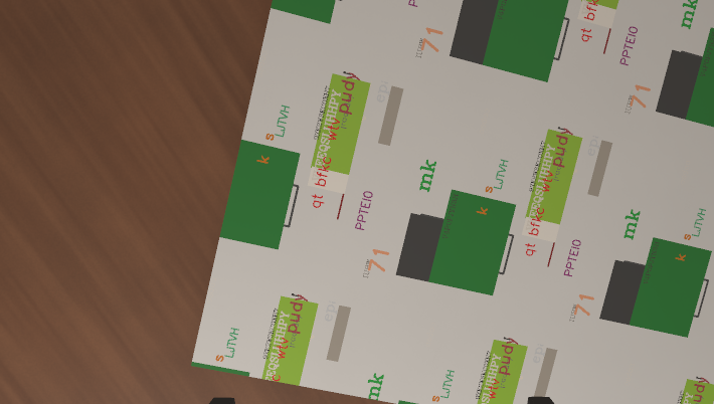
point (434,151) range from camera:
24 cm
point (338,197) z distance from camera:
24 cm
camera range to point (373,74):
23 cm
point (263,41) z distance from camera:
23 cm
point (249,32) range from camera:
23 cm
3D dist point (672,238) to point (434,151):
12 cm
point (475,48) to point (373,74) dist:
4 cm
